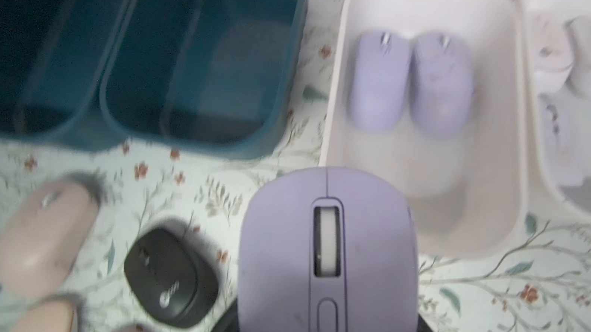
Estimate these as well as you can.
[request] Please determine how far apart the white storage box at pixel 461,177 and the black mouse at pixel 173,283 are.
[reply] About 296 mm apart.
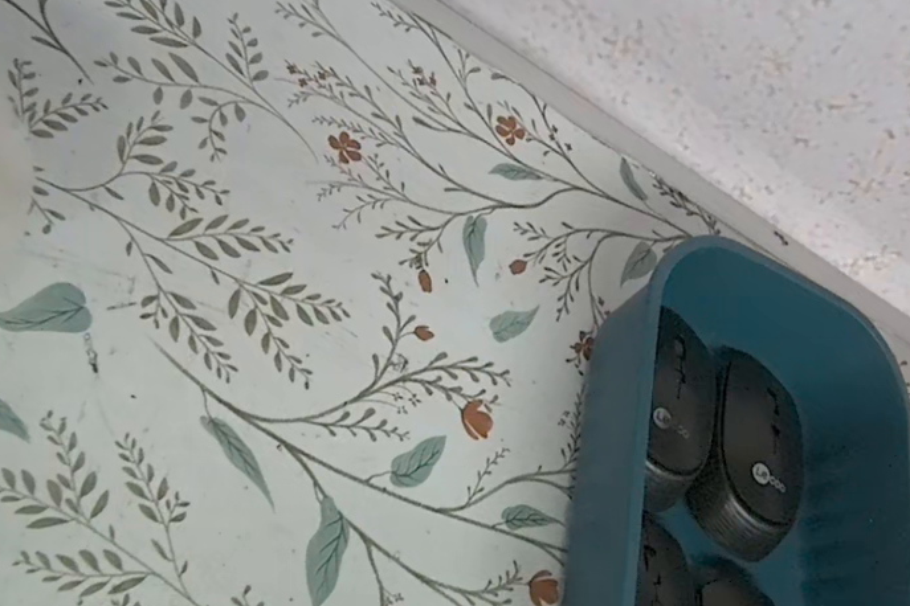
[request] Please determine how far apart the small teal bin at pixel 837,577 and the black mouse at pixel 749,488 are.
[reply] About 66 mm apart.
